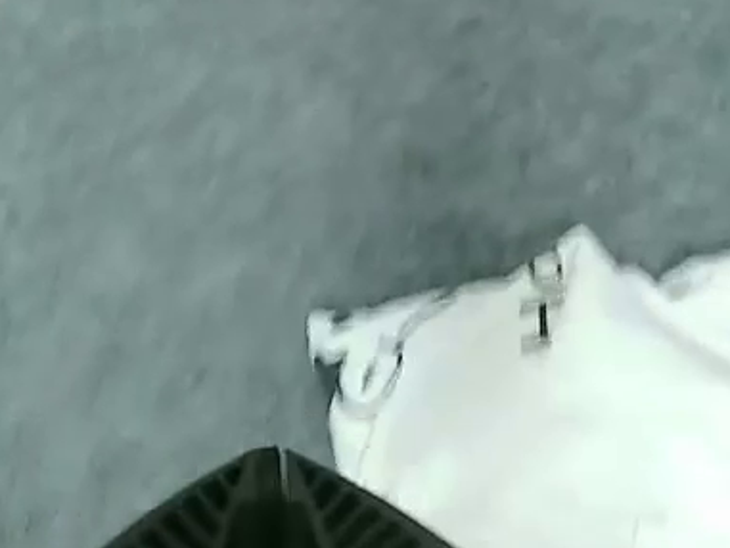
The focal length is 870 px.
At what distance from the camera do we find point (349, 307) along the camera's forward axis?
29.4cm

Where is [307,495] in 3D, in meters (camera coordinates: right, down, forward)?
(-0.008, 0.031, 0.119)

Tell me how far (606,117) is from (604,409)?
3.79 inches

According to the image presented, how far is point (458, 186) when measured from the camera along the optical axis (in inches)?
11.71

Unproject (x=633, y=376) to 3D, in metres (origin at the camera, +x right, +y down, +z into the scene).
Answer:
(0.084, 0.033, 0.279)

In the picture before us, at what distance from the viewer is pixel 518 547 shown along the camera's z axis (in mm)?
269

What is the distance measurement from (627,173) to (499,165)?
4.2 centimetres

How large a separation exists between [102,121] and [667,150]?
196mm

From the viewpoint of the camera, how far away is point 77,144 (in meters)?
0.314

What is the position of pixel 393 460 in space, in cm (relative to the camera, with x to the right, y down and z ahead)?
(0.9, 5.9, 27.4)

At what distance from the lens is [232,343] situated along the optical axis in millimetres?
292

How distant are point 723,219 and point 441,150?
0.311 ft

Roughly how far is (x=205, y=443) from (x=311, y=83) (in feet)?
0.426

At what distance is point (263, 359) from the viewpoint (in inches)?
11.48

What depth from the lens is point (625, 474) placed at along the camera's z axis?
0.274m

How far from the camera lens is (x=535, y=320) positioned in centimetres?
28.3

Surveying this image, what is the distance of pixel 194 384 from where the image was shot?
0.951ft

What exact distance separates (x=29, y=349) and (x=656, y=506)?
212mm
